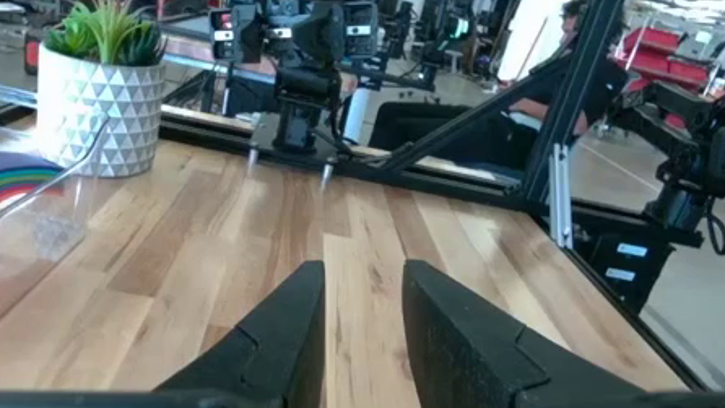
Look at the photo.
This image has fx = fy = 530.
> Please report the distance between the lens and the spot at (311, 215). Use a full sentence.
The spot at (311, 215) sits 610 mm from the camera.
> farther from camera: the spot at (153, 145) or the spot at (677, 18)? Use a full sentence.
In terms of distance to the camera, between the spot at (153, 145) and the spot at (677, 18) the larger belongs to the spot at (677, 18).
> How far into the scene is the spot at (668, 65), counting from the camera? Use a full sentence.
From where the picture was taken, the spot at (668, 65) is about 4674 mm away.
